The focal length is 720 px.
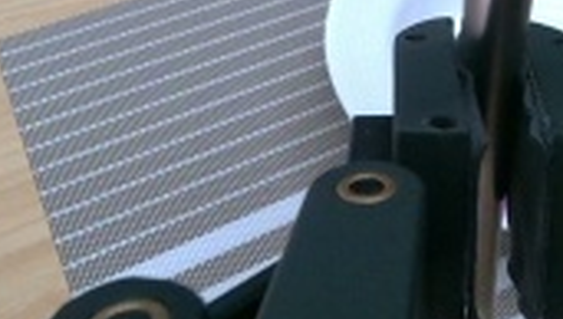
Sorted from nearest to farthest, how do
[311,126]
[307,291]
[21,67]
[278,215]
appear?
[307,291] < [278,215] < [311,126] < [21,67]

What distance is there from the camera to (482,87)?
0.090m

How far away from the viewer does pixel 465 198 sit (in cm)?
7.9

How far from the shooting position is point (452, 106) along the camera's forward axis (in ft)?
0.266

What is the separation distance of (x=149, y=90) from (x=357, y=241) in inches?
11.59

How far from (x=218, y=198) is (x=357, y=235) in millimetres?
246

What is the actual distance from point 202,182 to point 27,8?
14.9 cm

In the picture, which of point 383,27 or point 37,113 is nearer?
point 383,27

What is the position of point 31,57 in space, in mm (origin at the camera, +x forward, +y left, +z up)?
(371, 117, 50)

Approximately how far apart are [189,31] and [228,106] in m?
0.056

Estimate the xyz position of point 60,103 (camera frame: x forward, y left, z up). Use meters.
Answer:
(0.351, 0.097, 0.027)

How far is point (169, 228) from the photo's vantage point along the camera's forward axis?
30.6cm

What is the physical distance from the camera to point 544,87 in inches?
3.34

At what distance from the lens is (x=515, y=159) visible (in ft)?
0.298

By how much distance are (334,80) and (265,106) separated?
0.053 m

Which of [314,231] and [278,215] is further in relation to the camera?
[278,215]

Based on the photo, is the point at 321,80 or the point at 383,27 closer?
the point at 383,27

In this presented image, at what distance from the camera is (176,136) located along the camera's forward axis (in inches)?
13.13

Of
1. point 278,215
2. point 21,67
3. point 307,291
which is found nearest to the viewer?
point 307,291

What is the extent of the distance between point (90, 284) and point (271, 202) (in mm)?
74

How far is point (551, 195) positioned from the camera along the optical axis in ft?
0.253

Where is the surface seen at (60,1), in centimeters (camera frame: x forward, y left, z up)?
(39.4, 11.1, 8.3)

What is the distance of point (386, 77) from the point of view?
304mm
